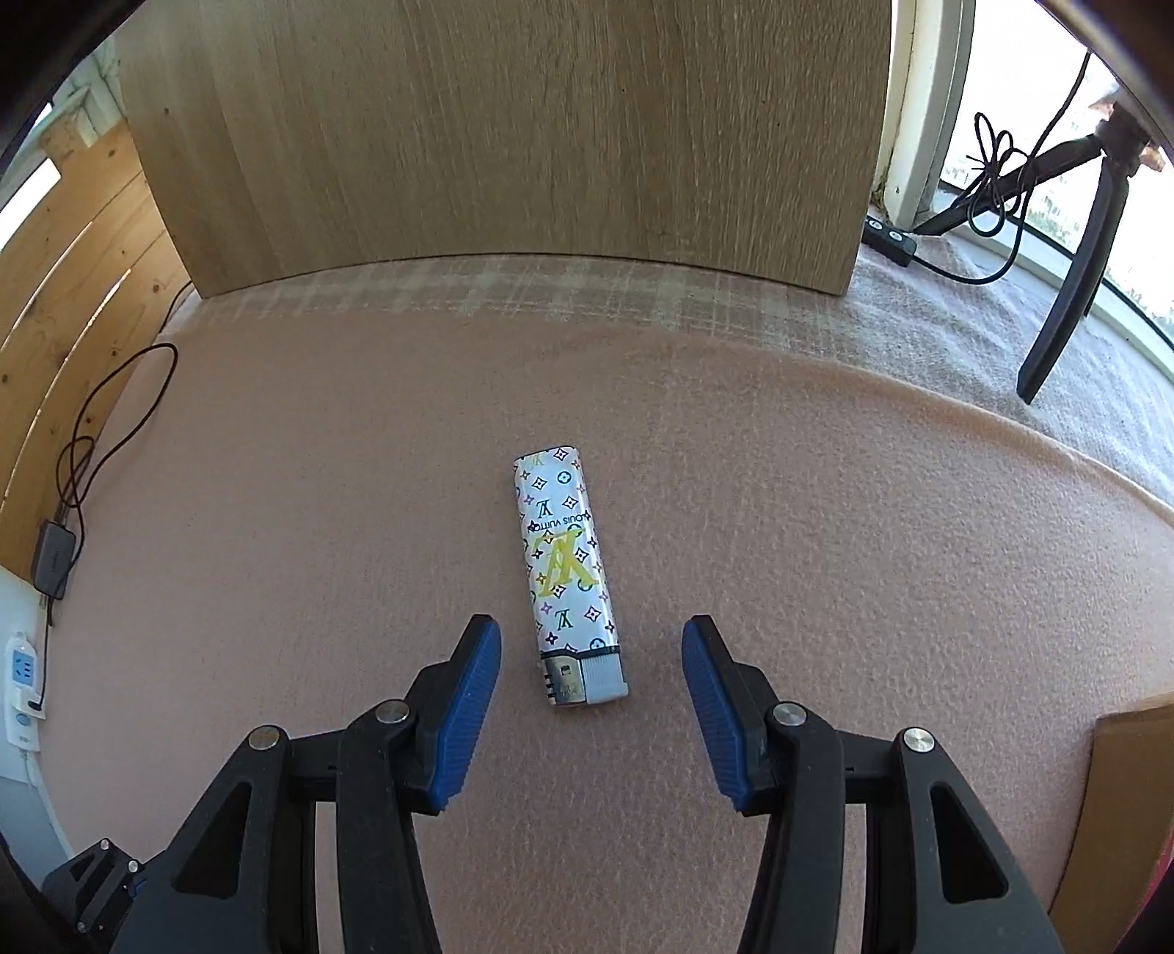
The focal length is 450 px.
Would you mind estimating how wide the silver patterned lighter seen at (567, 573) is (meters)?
0.023 meters
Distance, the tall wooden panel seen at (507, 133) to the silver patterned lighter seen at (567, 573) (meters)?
0.198 meters
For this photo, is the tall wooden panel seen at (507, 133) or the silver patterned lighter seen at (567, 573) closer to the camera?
the silver patterned lighter
